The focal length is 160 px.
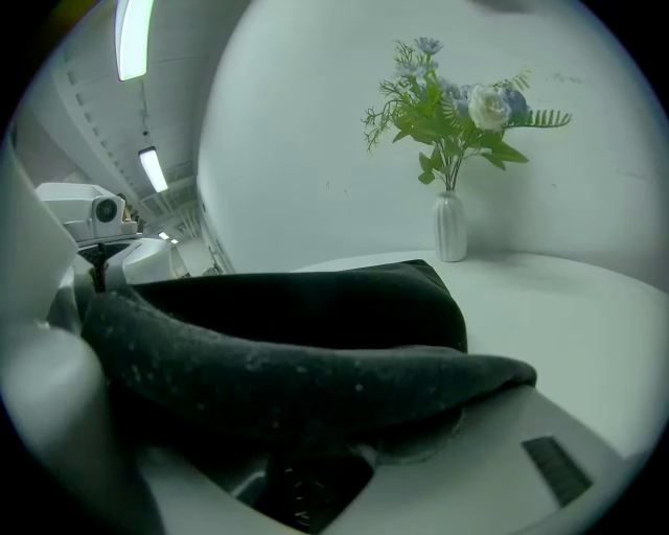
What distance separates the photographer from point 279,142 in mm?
463

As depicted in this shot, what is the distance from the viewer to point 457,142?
5.06 inches

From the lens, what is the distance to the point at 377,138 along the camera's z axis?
17.9 cm

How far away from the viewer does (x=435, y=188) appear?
25.9cm

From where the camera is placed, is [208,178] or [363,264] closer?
[363,264]

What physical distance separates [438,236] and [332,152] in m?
0.34

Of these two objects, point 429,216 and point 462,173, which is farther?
point 429,216

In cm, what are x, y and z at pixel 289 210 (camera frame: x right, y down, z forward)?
(-20.0, -24.6, 61.2)

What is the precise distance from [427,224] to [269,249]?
87.2 cm

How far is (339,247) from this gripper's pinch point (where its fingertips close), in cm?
43.6

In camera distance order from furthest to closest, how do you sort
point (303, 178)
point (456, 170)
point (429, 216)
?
1. point (303, 178)
2. point (429, 216)
3. point (456, 170)

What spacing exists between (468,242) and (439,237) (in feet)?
0.26

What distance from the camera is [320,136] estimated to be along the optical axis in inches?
14.23

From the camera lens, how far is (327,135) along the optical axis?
346 millimetres

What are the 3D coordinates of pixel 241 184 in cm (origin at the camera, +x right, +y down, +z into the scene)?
(-57.6, -51.9, 80.0)

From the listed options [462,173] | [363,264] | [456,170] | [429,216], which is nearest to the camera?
[456,170]

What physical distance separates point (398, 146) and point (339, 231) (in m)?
0.29

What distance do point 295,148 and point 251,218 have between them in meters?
0.63

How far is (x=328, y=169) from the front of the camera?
402mm

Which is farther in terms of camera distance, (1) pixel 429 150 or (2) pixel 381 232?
(2) pixel 381 232

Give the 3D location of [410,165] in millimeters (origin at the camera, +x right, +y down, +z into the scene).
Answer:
(149, -214, 272)

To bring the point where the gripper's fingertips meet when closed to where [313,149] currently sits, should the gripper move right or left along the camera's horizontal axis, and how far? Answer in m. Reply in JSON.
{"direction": "left", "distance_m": 0.065}

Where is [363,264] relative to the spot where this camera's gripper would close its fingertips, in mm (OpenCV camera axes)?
(69, -66, 272)

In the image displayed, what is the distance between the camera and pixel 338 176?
1.292 ft

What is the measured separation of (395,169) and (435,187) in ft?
0.31

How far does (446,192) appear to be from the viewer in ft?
0.72
